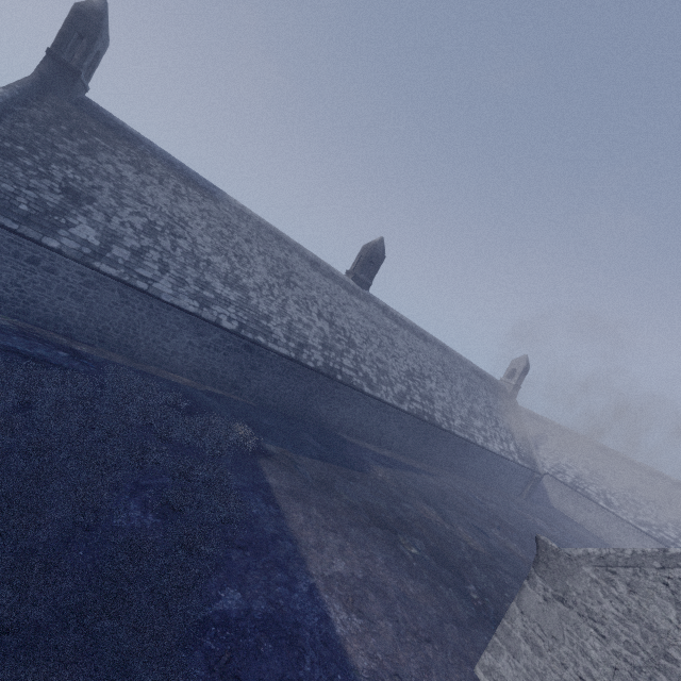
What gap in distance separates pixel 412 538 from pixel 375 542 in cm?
228

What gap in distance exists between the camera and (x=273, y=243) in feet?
69.4

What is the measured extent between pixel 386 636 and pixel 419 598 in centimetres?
224

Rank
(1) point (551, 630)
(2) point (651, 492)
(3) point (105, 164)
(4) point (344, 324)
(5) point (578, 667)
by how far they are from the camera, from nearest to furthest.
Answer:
(5) point (578, 667) → (1) point (551, 630) → (3) point (105, 164) → (4) point (344, 324) → (2) point (651, 492)

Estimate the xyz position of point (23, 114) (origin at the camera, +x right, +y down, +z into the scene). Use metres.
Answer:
(-12.63, -9.02, 13.59)

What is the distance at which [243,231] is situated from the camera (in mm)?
19547

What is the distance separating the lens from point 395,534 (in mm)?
11680

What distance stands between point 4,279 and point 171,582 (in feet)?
41.1

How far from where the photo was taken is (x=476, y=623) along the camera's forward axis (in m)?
9.27

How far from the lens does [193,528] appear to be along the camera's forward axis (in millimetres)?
6695

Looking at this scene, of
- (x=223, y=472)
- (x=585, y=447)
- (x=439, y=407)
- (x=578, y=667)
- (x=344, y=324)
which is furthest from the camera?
(x=585, y=447)

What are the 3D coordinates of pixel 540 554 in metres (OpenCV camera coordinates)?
(4.36, 4.68, 7.44)

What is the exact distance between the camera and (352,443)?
1966 cm

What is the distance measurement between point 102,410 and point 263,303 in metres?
9.67

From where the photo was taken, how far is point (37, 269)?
476 inches

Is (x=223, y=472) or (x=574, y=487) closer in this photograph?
(x=223, y=472)

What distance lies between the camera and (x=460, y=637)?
328 inches

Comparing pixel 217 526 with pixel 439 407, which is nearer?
pixel 217 526

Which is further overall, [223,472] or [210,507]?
[223,472]

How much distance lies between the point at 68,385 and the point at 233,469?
5.03 meters

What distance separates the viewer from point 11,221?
37.6ft

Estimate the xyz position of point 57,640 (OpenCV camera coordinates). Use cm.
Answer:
(-327, 347, 395)

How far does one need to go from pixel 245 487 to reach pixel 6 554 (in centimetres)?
552
